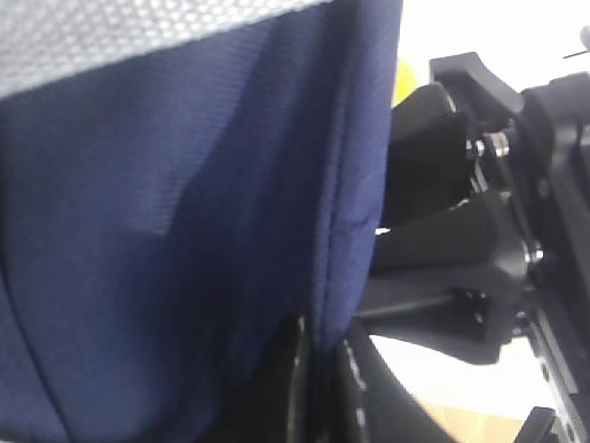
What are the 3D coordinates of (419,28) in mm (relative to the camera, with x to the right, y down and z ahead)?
(112, -173, 500)

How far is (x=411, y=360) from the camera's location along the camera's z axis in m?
0.459

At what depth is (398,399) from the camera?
3.34 inches

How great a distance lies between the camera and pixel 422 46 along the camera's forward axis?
19.72 inches

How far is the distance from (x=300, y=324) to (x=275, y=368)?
0.018 metres

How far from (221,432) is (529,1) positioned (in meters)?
0.725

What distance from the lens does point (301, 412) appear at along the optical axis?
0.081 metres

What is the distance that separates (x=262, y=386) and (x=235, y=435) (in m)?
0.014

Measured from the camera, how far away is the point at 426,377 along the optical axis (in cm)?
47.4

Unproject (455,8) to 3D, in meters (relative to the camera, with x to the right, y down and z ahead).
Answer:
(0.157, -0.208, 0.546)

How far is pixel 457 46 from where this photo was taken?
54.3cm

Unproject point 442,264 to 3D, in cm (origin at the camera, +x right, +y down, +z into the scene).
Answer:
(4.3, 1.3, 16.4)

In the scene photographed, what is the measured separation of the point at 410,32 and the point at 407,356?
0.276 m

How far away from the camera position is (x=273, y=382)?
0.090 metres

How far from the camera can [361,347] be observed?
101mm

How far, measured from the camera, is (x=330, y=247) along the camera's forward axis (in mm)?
100
